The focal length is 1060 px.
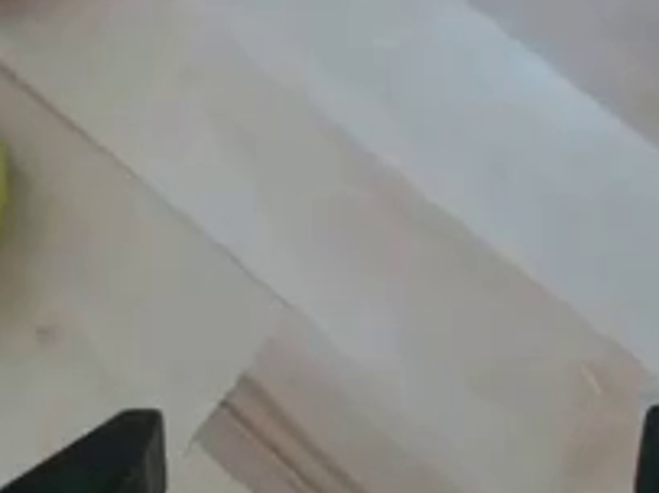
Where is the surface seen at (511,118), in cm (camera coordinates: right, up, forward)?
(4.5, 3.2, 26.8)

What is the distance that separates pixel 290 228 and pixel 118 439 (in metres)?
0.181

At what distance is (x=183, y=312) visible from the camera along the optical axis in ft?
0.923

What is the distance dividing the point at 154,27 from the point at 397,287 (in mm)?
97

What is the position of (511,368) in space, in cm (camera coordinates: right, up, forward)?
(4.5, -3.0, 26.3)

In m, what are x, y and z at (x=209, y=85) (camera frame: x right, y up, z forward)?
(-0.032, 0.043, 0.284)

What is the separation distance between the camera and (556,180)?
0.264 metres

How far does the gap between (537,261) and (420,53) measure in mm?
61

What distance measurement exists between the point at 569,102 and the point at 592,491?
0.096 metres

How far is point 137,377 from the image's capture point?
283 millimetres

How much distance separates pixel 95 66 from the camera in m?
0.292

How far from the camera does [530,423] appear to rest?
261 millimetres

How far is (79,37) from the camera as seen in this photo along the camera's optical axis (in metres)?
0.293

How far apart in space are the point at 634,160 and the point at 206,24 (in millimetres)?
117

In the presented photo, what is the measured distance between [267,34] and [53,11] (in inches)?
2.46

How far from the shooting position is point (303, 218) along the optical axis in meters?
0.277

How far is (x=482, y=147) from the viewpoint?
10.57 inches

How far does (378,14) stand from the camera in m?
0.276
